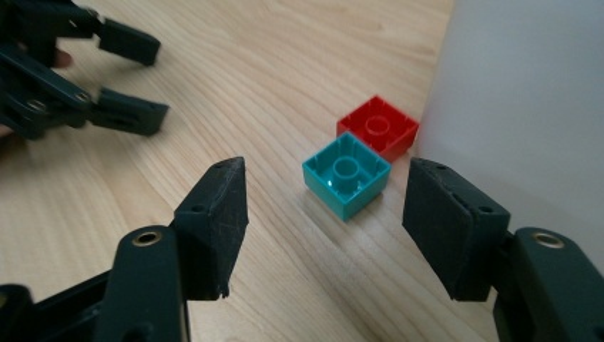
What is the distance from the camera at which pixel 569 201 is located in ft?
0.33

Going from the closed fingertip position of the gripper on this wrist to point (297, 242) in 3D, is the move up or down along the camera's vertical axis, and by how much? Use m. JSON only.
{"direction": "down", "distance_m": 0.030}

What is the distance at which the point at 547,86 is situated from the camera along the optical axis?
0.280 feet

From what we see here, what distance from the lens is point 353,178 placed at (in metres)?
0.15

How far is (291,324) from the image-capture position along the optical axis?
0.14 metres

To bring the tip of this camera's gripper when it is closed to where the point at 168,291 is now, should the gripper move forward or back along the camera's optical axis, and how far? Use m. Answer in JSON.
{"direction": "back", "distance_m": 0.064}

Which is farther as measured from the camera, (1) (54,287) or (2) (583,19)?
(1) (54,287)

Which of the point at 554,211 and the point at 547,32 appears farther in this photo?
the point at 554,211

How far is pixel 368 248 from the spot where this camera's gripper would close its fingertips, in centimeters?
5.6

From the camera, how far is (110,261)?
0.16 m

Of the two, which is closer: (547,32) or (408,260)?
(547,32)

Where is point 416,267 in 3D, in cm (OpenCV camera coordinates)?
(5.4, 4.5, 14.5)

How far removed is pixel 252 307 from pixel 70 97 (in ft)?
0.47

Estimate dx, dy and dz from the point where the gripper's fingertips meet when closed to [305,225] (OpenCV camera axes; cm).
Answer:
(-0.7, 2.2, 5.0)

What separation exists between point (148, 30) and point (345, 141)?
232 millimetres

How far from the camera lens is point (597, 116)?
0.262ft

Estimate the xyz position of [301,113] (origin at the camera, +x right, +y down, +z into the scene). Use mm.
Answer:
(0, -38, 207)

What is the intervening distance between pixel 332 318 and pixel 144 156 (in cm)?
15.1

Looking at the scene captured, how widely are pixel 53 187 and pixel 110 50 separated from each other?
0.365ft

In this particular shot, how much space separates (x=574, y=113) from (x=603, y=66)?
0.01 m

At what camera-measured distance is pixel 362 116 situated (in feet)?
0.58

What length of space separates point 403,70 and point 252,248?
0.532 ft

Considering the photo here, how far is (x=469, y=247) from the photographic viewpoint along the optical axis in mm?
70

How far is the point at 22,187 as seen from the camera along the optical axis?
0.636 ft

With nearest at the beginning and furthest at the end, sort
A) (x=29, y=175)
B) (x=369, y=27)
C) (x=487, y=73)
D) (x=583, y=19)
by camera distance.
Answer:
(x=583, y=19) → (x=487, y=73) → (x=29, y=175) → (x=369, y=27)

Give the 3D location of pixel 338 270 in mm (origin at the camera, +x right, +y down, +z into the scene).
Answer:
(18, 47, 148)

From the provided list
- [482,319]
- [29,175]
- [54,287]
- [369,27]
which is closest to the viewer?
[482,319]
